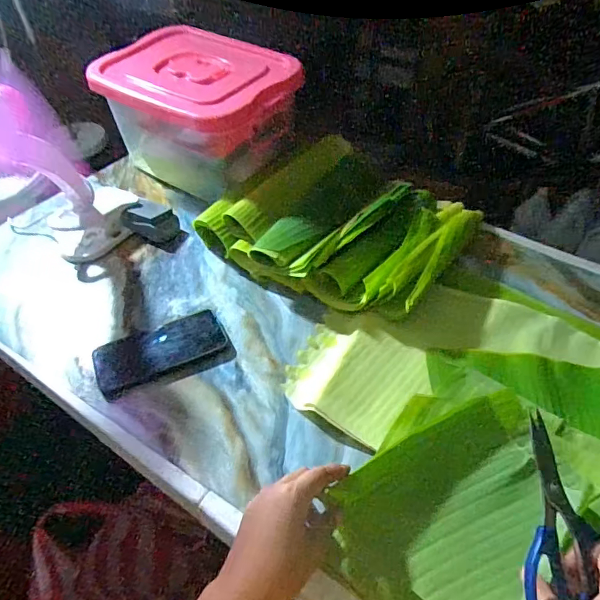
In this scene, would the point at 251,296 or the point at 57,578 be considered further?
the point at 57,578

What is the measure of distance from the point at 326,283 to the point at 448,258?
187 mm

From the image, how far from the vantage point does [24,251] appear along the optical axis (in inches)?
28.90

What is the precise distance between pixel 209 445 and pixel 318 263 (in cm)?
26.8

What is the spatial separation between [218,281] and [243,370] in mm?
168

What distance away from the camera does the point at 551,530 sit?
37.0cm

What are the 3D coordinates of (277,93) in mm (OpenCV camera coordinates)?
(-33, -309, 699)

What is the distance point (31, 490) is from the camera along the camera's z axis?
2.792 ft

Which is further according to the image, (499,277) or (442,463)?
(499,277)

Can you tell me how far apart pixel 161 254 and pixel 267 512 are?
0.47m

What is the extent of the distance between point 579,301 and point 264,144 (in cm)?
51.0

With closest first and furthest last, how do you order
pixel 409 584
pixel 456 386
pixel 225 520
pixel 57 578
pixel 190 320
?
pixel 409 584 < pixel 225 520 < pixel 456 386 < pixel 190 320 < pixel 57 578

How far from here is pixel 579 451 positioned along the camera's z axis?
48.2 cm

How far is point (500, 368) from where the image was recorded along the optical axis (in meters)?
0.56

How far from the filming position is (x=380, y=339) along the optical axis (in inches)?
23.50

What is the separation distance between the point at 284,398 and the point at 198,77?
52.4 cm

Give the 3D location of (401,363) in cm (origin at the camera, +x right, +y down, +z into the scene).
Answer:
(12.5, 7.9, 57.7)

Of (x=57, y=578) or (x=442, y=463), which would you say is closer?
(x=442, y=463)

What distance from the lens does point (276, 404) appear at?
21.40 inches

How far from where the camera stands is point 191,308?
2.117 ft

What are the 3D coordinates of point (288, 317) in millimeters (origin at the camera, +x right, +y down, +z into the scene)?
(-16, 23, 640)

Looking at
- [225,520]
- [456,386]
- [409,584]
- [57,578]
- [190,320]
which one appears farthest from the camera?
[57,578]

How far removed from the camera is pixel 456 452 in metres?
0.48
